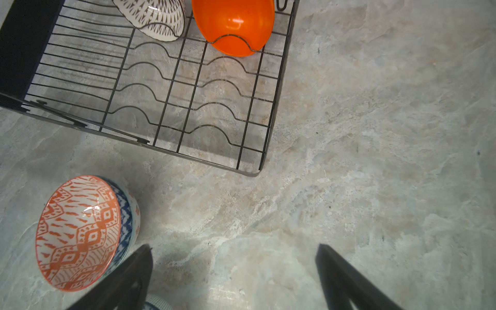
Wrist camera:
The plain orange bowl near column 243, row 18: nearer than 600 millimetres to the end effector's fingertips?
yes
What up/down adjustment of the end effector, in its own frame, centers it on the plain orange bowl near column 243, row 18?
up by 141 millimetres
